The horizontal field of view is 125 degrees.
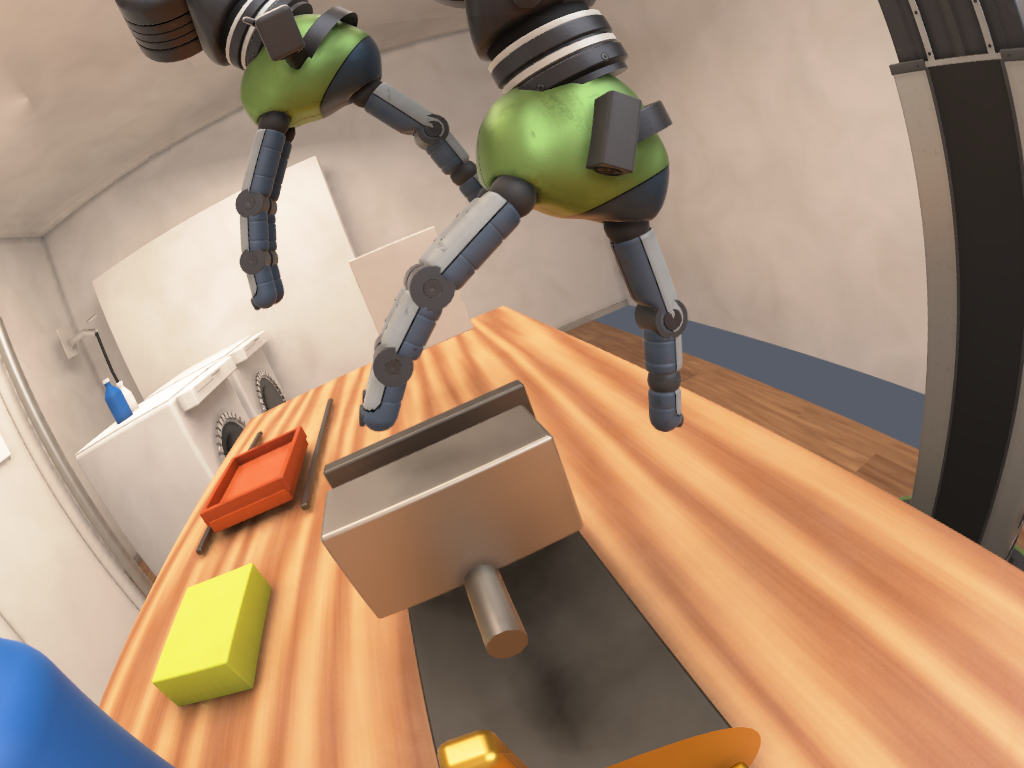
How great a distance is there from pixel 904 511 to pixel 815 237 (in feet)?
6.393

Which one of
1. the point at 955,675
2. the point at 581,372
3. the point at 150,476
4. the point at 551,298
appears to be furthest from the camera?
the point at 551,298

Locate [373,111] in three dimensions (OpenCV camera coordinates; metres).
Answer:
(-0.084, -0.165, 0.243)

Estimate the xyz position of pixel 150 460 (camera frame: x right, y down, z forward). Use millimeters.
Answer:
(-1399, 296, 1425)

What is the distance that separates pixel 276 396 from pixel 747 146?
2.924 meters

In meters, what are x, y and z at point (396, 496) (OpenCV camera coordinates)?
(-0.045, 0.044, 0.175)

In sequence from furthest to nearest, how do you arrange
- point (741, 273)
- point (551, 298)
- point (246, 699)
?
1. point (551, 298)
2. point (741, 273)
3. point (246, 699)

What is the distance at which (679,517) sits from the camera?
12.37 inches

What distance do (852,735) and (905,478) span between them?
4.926ft

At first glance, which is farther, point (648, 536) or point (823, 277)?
point (823, 277)

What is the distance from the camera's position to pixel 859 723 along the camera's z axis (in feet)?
0.435

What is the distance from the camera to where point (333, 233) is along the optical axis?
2734 mm

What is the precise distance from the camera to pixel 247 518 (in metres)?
0.518

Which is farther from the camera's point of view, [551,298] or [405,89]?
[551,298]

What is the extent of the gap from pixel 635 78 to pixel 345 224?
2.110m

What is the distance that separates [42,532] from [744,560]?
1563mm

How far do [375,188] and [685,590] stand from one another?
10.710 ft

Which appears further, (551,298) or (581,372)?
(551,298)

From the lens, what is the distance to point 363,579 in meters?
0.173

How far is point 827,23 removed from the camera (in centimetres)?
106.0

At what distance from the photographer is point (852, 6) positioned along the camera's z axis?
0.923 metres

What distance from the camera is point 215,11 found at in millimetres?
171

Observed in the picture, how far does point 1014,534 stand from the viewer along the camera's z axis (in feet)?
1.444
